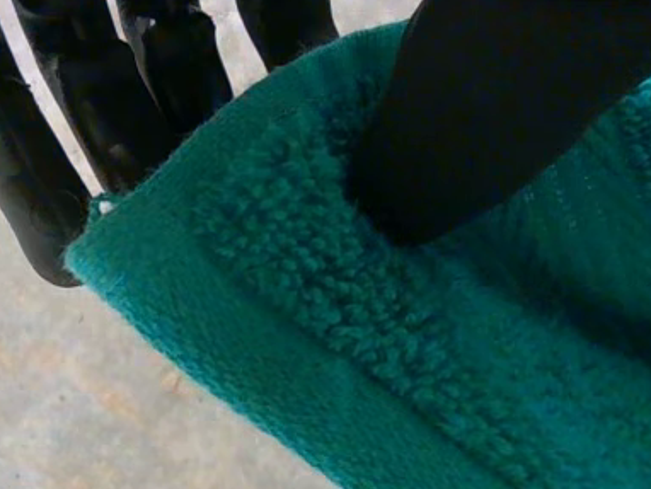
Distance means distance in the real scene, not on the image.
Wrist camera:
Input: How far would I have to move to get from the spot at column 26, row 350 to the spot at column 212, row 460 in a straight line? Round it.
Output: The direct distance between the spot at column 26, row 350 and the spot at column 212, row 460 works out to 22 centimeters.
Input: how far away is the spot at column 365, row 7 from the camera in this shot
Round it.
Output: The camera is separated from the spot at column 365, row 7 by 79 centimeters.
Input: distance between the spot at column 34, row 445 and the spot at column 365, row 7? Round it.
Output: In the real scene, the spot at column 34, row 445 and the spot at column 365, row 7 are separated by 60 centimeters, point to point.
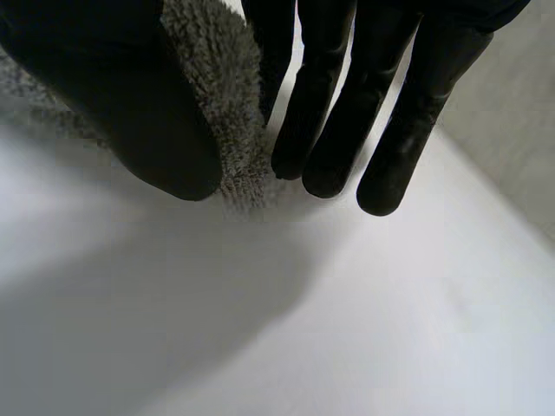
Input: How far would I have to move to get from the spot at column 218, row 399 to the spot at column 120, row 221 in a straight line? Round it.
Output: The direct distance between the spot at column 218, row 399 and the spot at column 120, row 221 works out to 8 centimeters.
Input: how far away is the spot at column 23, row 380 from the camera in this shot
Round it.
Output: The camera is separated from the spot at column 23, row 380 by 10 centimeters.
Input: distance between the spot at column 23, row 380 and the spot at column 62, row 172? Round it.
Output: In the real scene, the spot at column 23, row 380 and the spot at column 62, row 172 are separated by 8 centimeters, point to point.
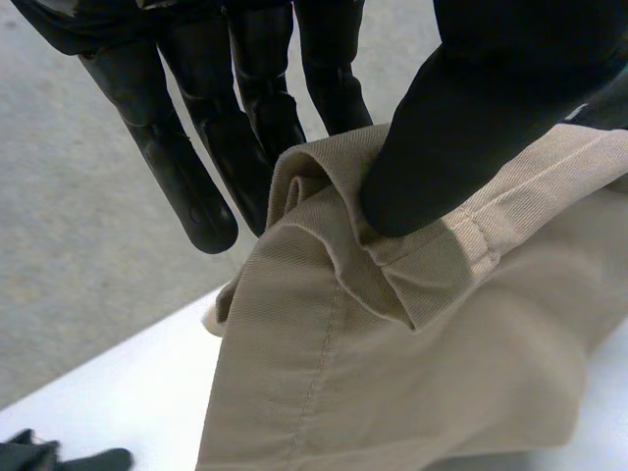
Input: How far would I have to move to get from the spot at column 401, row 19 to the spot at column 55, row 390 in a straight line? Round it.
Output: The direct distance between the spot at column 401, row 19 and the spot at column 55, row 390 works out to 95 centimeters.
Input: how far away is the spot at column 206, row 364 from the camera in this shot
Round it.
Output: The camera is separated from the spot at column 206, row 364 by 47 centimeters.
Input: distance between the spot at column 162, row 369 and the spot at column 413, row 66? Round it.
Output: In the real scene, the spot at column 162, row 369 and the spot at column 413, row 66 are separated by 78 centimeters, point to point.
